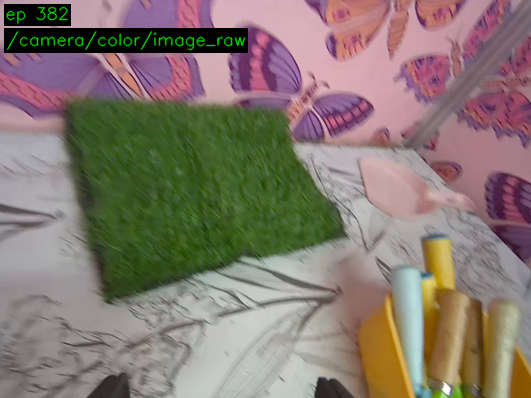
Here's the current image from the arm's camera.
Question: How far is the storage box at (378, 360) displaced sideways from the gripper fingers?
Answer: 148 mm to the right

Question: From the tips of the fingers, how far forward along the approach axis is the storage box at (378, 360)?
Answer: ~131 mm

